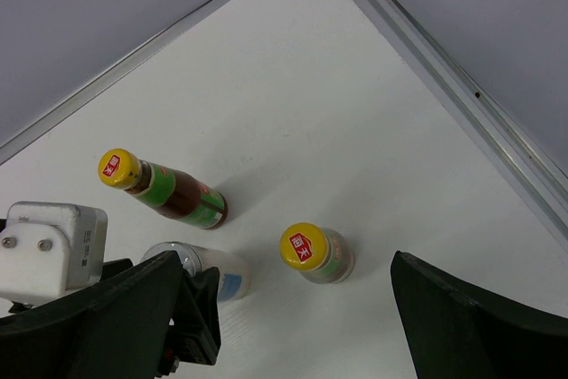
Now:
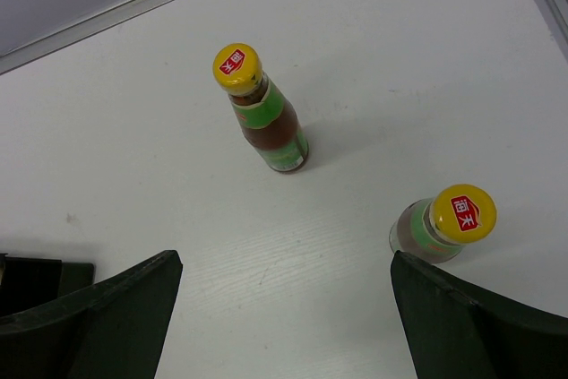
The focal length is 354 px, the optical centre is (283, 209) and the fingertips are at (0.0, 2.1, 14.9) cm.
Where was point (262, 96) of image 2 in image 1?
[148, 182]
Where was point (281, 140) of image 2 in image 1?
[189, 207]
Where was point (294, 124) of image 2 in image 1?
[196, 191]
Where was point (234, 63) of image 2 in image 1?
[113, 166]
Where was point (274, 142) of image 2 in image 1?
[183, 210]
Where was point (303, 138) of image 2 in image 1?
[214, 197]
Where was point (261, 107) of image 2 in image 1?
[152, 190]
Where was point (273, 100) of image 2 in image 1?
[163, 181]
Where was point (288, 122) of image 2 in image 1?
[189, 191]
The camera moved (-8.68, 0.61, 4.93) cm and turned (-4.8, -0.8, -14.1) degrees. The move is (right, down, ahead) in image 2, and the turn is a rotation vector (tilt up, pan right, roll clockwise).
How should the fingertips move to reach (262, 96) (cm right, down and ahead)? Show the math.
In image 1: (148, 182)
Lens distortion: small
Corrected for the turn = (148, 182) rotated by (4.8, 0.8, 14.1) degrees = (166, 120)
Parallax in x = 166 - 262 = -96 px
Pixels from centre = 166 - 283 = -117 px
Depth = (focal length * move right - pixels from centre * move ahead) / parallax = (354 * (-8.68) - (-117) * 4.93) / (-96) = (-3072.72 - (-576.81)) / (-96) = -2495.91 / (-96) = 26.0 cm
Right of the camera = (x - centre x) * depth / focal length = (262 - 283) * 26.0 / 354 = -1.5 cm
Down from the camera = (y - centre y) * depth / focal length = (96 - 209) * 26.0 / 354 = -8.3 cm
From the fingertips = (right, down, depth) - fingertips = (-1.5, -8.3, 26.0) - (0.0, 2.1, 14.9) = (-1.5, -10.4, 11.1) cm
Is that point where the fingertips would close? no
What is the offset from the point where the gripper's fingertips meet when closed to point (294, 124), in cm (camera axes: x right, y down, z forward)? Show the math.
In image 1: (196, 191)
Lens distortion: small
Corrected for the turn = (196, 191) rotated by (4.8, 0.8, 14.1) degrees = (211, 141)
Parallax in x = 211 - 294 = -83 px
Pixels from centre = 211 - 283 = -72 px
Depth = (focal length * move right - pixels from centre * move ahead) / parallax = (354 * (-8.68) - (-72) * 4.93) / (-83) = (-3072.72 - (-354.96)) / (-83) = -2717.76 / (-83) = 32.7 cm
Right of the camera = (x - centre x) * depth / focal length = (294 - 283) * 32.7 / 354 = 1.0 cm
Down from the camera = (y - centre y) * depth / focal length = (124 - 209) * 32.7 / 354 = -7.9 cm
From the fingertips = (right, down, depth) - fingertips = (1.0, -7.9, 32.7) - (0.0, 2.1, 14.9) = (1.0, -10.0, 17.8) cm
Is that point where the fingertips would close? no
